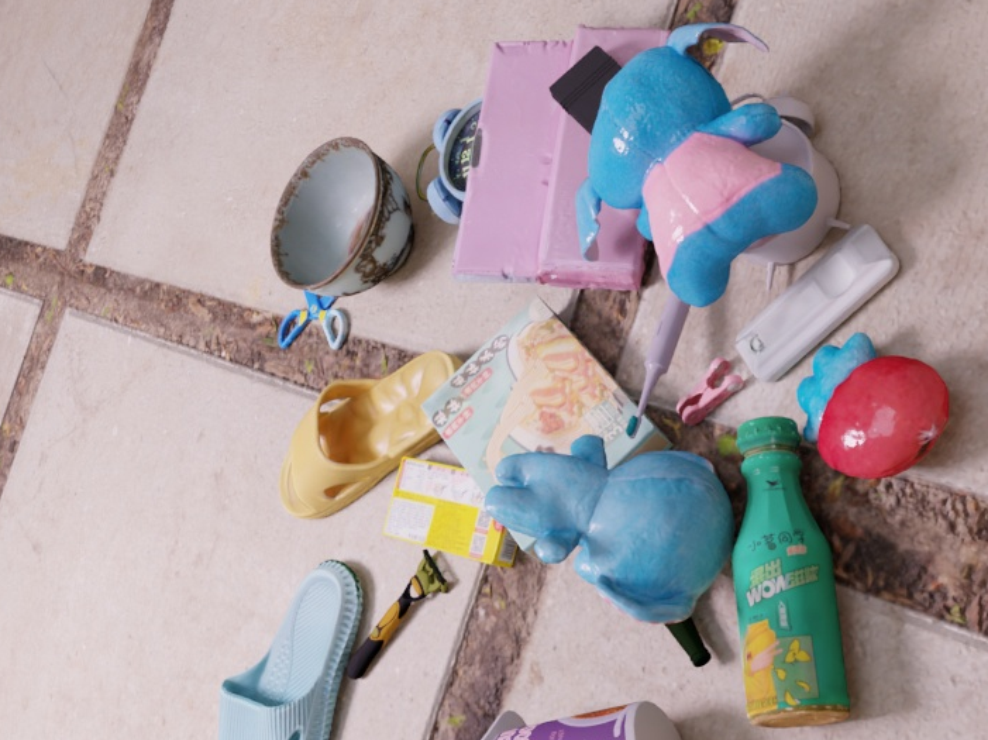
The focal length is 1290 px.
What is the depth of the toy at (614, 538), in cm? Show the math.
Edges: (486, 506), (732, 508)
True size ≈ 17.7 cm
Size in the image = √((732 - 486)² + (508 - 506)²) = 246 px
Distance = focal length · true size / size in the image = 1290 · 17.7 / 246 = 92.8 cm
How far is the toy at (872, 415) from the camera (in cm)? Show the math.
Edges: (797, 401), (949, 401)
True size ≈ 10.4 cm
Size in the image = 949 - 797 = 152 px
Distance = focal length · true size / size in the image = 1290 · 10.4 / 152 = 88.3 cm
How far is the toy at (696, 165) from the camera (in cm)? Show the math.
Edges: (698, 23), (698, 308)
True size ≈ 20.9 cm
Size in the image = 308 - 23 = 285 px
Distance = focal length · true size / size in the image = 1290 · 20.9 / 285 = 94.6 cm
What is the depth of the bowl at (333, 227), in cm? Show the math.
Edges: (341, 137), (341, 297)
True size ≈ 15.9 cm
Size in the image = 297 - 137 = 160 px
Distance = focal length · true size / size in the image = 1290 · 15.9 / 160 = 128.2 cm
